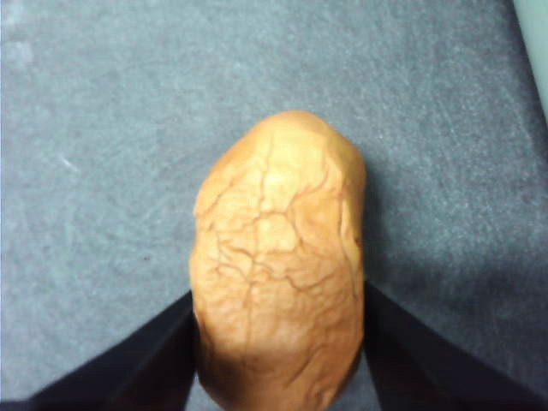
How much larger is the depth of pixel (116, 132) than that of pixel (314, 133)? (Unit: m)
0.049 meters
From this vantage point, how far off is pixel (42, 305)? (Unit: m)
0.144 meters
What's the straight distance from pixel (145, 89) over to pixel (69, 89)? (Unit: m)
0.031 meters
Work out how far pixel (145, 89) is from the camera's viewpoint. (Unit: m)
0.152 meters
